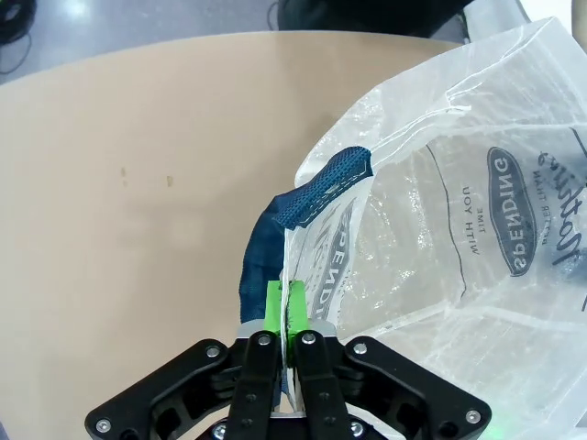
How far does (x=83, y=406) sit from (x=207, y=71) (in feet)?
1.539

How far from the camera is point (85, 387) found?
33.5 centimetres

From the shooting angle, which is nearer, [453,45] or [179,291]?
[179,291]

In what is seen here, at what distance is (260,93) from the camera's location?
0.389 metres

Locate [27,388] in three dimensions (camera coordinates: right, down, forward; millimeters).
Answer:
(-373, 230, 314)

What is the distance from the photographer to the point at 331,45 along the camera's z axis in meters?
0.409

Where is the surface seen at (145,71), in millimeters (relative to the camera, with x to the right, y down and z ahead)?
(-188, -195, 363)

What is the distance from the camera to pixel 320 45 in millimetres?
406

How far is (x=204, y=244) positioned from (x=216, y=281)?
46mm

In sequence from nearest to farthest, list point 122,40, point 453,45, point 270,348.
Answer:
point 270,348 → point 453,45 → point 122,40

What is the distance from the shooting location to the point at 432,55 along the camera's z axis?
439 millimetres

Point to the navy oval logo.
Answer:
(514, 211)

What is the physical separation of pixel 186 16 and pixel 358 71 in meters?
1.072

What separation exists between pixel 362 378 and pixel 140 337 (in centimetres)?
33.8

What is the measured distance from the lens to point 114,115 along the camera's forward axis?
35.4cm

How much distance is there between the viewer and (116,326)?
348mm

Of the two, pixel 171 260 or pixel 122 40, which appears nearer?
pixel 171 260

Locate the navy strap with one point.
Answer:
(321, 188)

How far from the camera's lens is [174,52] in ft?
1.215
